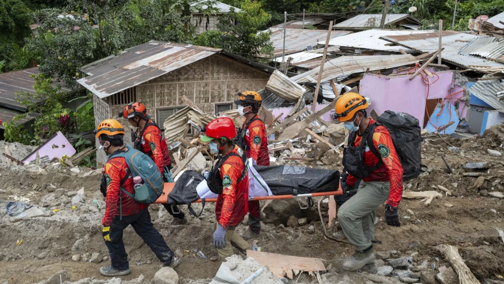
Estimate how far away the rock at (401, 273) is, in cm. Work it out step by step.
Edge pixels: (391, 273), (410, 274)
Actual size ≈ 23.4 cm
Apparent size = √((410 − 391)² + (274 − 273)²) = 19 px
Focal length ≈ 440 px
Depth = focal length × actual size / apparent size = 440 × 23.4 / 19 = 541.9 cm
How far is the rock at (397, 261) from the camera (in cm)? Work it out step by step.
Edge pixels: (388, 263), (408, 260)
Actual size ≈ 25.8 cm
Apparent size = √((408 − 388)² + (263 − 260)²) = 20 px
Depth = focal length × actual size / apparent size = 440 × 25.8 / 20 = 567.6 cm
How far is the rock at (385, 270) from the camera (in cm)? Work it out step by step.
Edge pixels: (377, 269), (393, 269)
Actual size ≈ 19.6 cm
Apparent size = 393 − 377 = 16 px
Depth = focal length × actual size / apparent size = 440 × 19.6 / 16 = 539.0 cm
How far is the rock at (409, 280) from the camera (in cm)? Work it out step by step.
Edge pixels: (399, 280), (419, 280)
Actual size ≈ 23.5 cm
Apparent size = 419 − 399 = 20 px
Depth = focal length × actual size / apparent size = 440 × 23.5 / 20 = 517.0 cm
